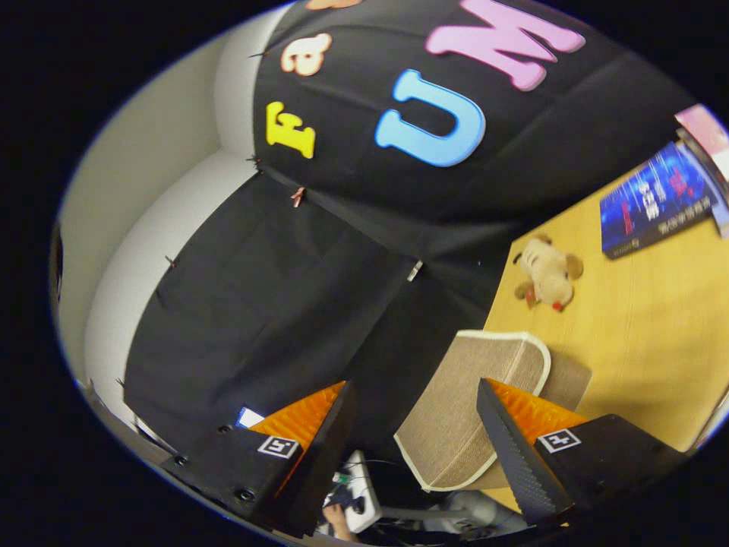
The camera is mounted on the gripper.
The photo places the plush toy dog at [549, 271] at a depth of 17.1 in.
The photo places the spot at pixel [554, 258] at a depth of 17.1 in.
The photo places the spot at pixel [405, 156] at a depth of 29.8 in.
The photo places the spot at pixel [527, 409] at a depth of 3.3 in.
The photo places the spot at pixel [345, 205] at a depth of 47.1 in.
